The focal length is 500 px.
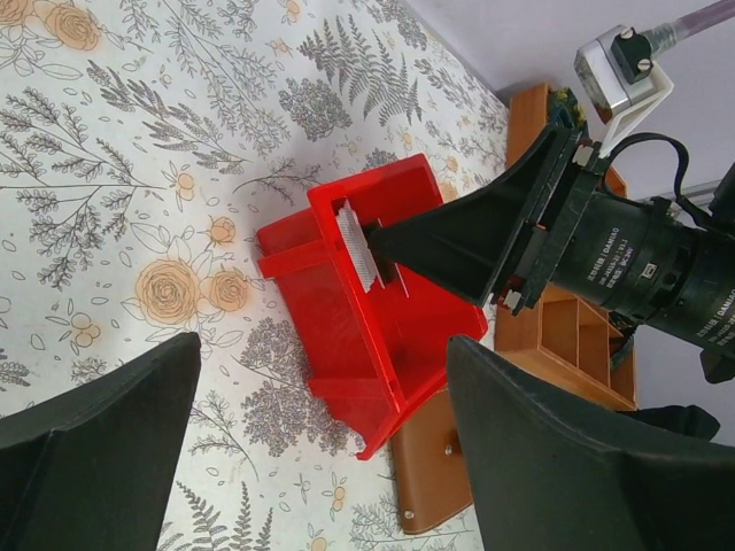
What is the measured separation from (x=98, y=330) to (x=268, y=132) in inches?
7.31

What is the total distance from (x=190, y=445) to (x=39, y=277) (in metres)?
0.123

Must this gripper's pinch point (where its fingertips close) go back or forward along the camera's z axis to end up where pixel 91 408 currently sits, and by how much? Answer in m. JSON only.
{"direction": "back", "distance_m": 0.065}

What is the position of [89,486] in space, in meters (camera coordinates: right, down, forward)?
(-0.046, 0.035, 0.078)

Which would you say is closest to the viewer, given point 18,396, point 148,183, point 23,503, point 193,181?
point 23,503

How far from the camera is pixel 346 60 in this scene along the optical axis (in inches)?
17.18

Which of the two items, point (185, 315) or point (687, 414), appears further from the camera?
point (687, 414)

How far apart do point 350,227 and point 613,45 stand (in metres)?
0.166

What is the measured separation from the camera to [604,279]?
26.2 centimetres

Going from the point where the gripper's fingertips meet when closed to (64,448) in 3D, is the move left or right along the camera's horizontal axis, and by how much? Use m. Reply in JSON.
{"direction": "left", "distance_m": 0.032}

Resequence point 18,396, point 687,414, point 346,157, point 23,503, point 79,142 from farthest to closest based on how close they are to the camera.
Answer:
1. point 687,414
2. point 346,157
3. point 79,142
4. point 18,396
5. point 23,503

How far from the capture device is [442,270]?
0.289 meters

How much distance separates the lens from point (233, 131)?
33.7cm

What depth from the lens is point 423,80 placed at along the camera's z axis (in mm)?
520

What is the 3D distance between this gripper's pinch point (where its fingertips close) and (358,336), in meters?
0.158

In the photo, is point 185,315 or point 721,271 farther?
point 185,315

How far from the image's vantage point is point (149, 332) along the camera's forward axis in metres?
0.271

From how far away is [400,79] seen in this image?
19.32 inches

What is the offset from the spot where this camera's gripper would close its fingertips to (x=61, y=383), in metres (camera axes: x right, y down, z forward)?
(-0.140, 0.034, 0.086)

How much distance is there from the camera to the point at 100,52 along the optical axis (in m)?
0.278

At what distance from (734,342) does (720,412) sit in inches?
23.62

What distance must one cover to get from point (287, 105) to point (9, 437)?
34.7 cm

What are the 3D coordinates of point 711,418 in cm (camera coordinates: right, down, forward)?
(44.3, 18.5, 66.5)

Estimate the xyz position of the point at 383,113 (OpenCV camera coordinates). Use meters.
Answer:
(0.013, -0.151, 0.462)

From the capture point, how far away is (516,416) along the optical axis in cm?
9.6

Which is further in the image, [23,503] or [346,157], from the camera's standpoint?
[346,157]

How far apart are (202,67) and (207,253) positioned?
0.129 metres
